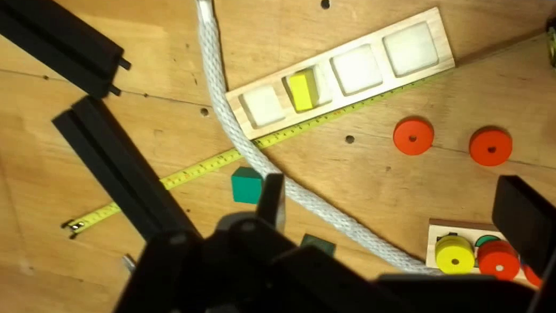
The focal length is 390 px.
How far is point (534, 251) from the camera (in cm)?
13.2
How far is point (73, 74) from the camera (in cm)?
44.6
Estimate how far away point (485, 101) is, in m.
0.35
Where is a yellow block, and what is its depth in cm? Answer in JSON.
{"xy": [303, 81], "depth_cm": 36.5}
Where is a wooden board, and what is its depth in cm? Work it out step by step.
Location: (393, 81)
Edge pixels: (234, 114), (446, 36)
Size in the image = sqrt((446 - 234)**2 + (114 - 36)**2) = 226 px
True size ~ 21.7 cm
Distance from the camera = focal length * true size / size in the image = 390 * 21.7 / 226 = 37.4 cm
